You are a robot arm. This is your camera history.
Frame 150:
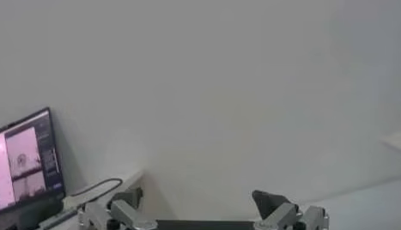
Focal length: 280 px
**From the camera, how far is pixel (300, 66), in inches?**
23.6

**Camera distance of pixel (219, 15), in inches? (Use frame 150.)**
24.4

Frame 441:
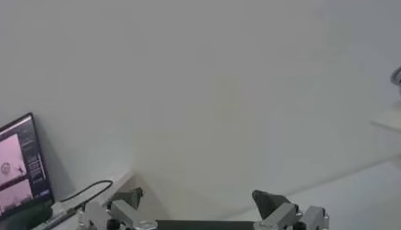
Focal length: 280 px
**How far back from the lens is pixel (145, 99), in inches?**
25.5

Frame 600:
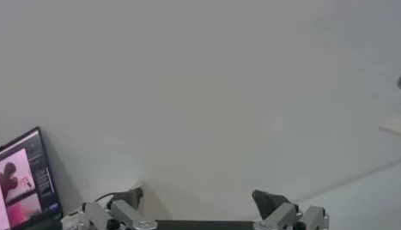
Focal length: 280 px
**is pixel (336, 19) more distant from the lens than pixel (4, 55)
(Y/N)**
N

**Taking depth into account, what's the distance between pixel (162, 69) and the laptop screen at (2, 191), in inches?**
20.4

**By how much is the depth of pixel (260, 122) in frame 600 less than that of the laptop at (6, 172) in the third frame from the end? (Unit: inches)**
3.7

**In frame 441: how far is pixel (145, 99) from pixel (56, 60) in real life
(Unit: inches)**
9.5

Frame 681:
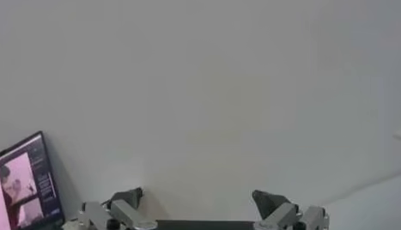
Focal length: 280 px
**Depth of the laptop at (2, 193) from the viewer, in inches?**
26.9

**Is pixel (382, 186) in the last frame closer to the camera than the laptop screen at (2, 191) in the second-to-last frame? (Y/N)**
Y

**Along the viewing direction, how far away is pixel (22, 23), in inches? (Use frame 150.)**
27.9

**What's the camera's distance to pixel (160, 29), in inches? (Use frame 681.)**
24.8

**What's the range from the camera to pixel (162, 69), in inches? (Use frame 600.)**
25.3

